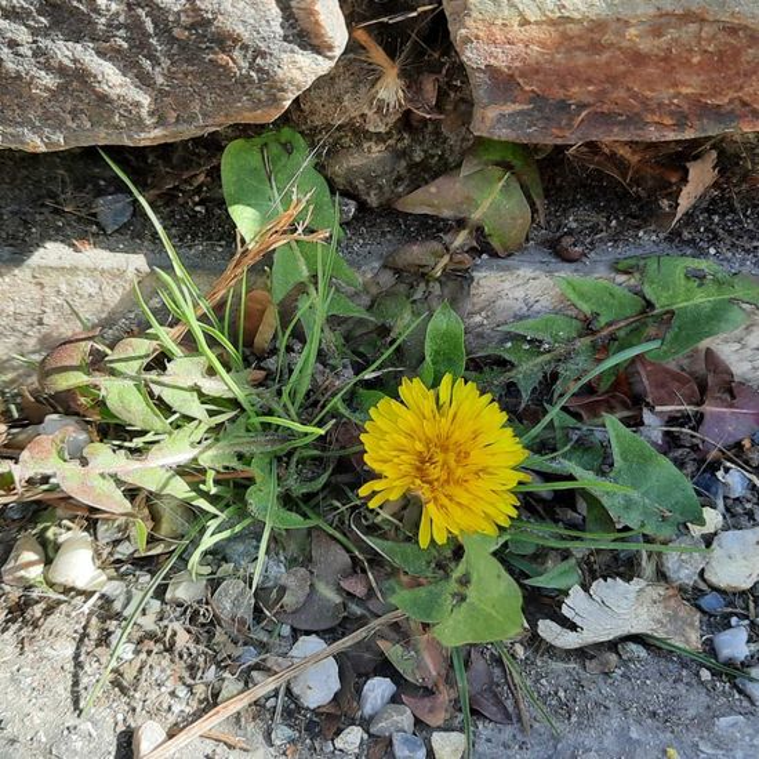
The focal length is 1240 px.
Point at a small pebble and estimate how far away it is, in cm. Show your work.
Location: (315, 675)
Edges: (309, 635), (318, 707)
Span in pixels = √((318 - 309)² + (707 - 635)²) = 73 px
Actual span ≈ 1.7 cm
Depth = focal length × actual span / span in pixels = 1240 × 1.7 / 73 = 28.9 cm
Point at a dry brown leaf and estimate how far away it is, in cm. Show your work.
Location: (624, 614)
Edges: (538, 623), (698, 614)
Span in pixels = √((698 - 538)² + (623 - 614)²) = 160 px
Actual span ≈ 4.0 cm
Depth = focal length × actual span / span in pixels = 1240 × 4.0 / 160 = 31.0 cm
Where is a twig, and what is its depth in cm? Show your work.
Location: (254, 255)
Edges: (169, 333), (307, 202)
Span in pixels = √((307 - 169)² + (333 - 202)²) = 190 px
Actual span ≈ 4.6 cm
Depth = focal length × actual span / span in pixels = 1240 × 4.6 / 190 = 30.0 cm
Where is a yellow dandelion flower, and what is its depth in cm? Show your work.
Location: (445, 457)
Edges: (381, 400), (512, 516)
Span in pixels = √((512 - 381)² + (516 - 400)²) = 175 px
Actual span ≈ 4.2 cm
Depth = focal length × actual span / span in pixels = 1240 × 4.2 / 175 = 29.8 cm
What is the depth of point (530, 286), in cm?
33.3
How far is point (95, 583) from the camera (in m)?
0.315
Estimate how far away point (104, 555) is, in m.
0.320
